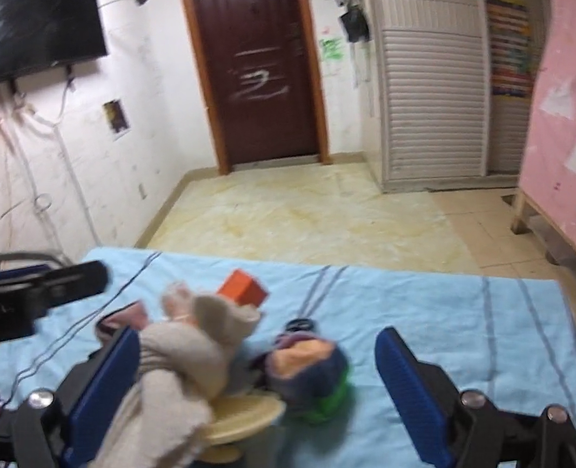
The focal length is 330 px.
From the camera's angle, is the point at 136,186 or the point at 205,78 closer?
the point at 136,186

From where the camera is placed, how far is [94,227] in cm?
140.3

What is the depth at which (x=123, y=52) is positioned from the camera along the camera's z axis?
1681 millimetres

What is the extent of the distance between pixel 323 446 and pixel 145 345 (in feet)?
0.420

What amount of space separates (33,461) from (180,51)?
2.694 m

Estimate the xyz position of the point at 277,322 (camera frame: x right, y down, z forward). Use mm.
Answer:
(-8, 77, 281)

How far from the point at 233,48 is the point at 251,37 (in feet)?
0.551

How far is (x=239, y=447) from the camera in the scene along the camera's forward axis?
16.7 cm

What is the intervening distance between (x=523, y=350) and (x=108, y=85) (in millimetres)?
2011

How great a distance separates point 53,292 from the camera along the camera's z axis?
12.6 cm

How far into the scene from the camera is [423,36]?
1572mm

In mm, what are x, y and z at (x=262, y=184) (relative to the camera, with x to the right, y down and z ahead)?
(-188, -368, 2457)

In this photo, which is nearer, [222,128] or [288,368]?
[288,368]

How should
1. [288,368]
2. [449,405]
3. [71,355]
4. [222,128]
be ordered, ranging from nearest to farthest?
[449,405] < [288,368] < [71,355] < [222,128]

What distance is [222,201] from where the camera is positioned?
230.2 centimetres

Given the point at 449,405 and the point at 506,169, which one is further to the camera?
the point at 506,169

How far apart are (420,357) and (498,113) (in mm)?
2251

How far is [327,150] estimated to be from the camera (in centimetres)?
260.0

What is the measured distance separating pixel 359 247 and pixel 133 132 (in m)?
1.498

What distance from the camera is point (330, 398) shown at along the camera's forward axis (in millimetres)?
190

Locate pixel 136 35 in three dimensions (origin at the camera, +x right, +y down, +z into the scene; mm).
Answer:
(-1008, -1401, 1840)

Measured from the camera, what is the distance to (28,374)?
0.753ft

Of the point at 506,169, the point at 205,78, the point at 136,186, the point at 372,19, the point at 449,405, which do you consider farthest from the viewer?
the point at 205,78
